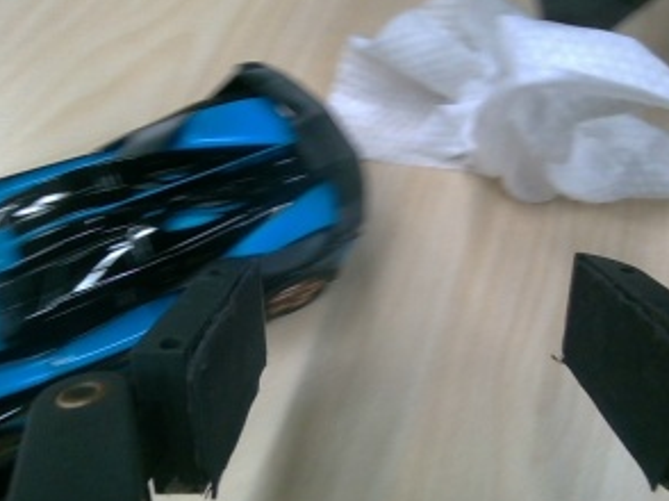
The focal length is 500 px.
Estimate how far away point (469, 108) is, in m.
0.175
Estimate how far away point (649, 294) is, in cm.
7.2
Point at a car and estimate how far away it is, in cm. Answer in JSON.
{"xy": [44, 260], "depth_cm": 11.4}
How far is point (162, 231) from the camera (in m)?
0.122
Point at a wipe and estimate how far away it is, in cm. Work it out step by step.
Pixel: (501, 94)
Opposite edges: (528, 201), (575, 27)
Size in the image = √((575 − 528)² + (201 − 27)²) = 180 px
Real size ≈ 5.7 cm
Distance from the camera = focal length × real size ÷ size in the image = 500 × 5.7 ÷ 180 = 15.8 cm
